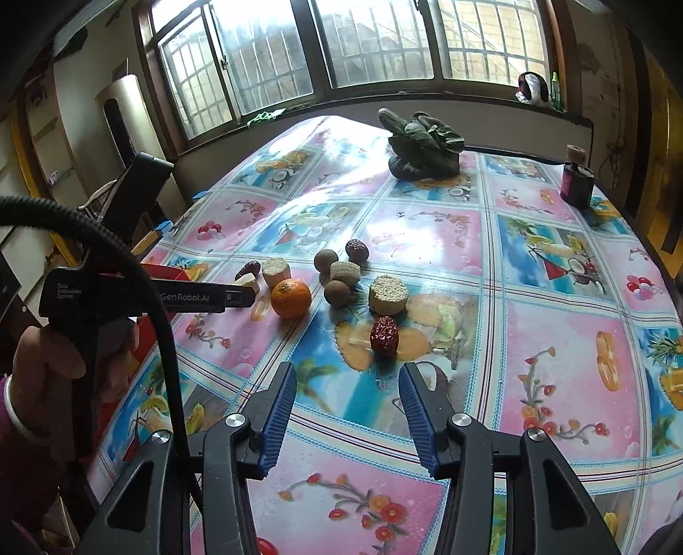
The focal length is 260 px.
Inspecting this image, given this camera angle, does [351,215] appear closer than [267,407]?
No

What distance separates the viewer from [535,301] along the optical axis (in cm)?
17.8

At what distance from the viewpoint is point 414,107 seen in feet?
3.04

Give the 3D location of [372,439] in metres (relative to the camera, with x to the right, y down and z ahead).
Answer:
(0.017, 0.080, 0.140)

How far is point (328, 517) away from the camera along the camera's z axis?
110mm

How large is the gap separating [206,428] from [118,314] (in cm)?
10.2

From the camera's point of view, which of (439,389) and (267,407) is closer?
(267,407)

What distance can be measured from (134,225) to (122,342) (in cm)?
7.9

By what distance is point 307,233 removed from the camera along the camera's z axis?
312 mm

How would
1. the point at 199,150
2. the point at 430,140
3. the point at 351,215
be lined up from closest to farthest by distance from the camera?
the point at 351,215 → the point at 430,140 → the point at 199,150

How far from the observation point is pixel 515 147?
33.81 inches

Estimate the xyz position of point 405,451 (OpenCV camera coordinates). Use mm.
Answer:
(35, 84, 131)

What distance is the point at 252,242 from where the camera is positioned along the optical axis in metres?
0.33

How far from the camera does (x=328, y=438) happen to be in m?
0.14

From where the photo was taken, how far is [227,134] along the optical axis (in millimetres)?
1302

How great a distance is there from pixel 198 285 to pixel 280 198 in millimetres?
307

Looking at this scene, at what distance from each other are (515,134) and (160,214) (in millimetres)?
2254
